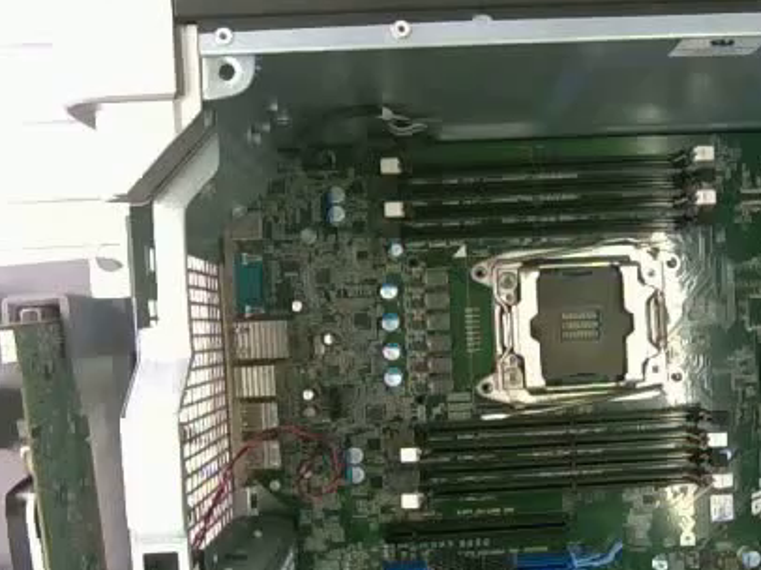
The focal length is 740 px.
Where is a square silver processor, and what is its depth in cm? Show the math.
Location: (581, 315)
Opposite edges: (495, 329), (669, 317)
Size in the image = √((669 − 495)² + (329 − 317)²) = 174 px
Physical size ≈ 8.5 cm
Distance from the camera = focal length × physical size ÷ size in the image = 740 × 8.5 ÷ 174 = 36.1 cm
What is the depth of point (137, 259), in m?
0.222
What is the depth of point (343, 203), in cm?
35.6
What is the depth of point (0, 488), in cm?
36.6
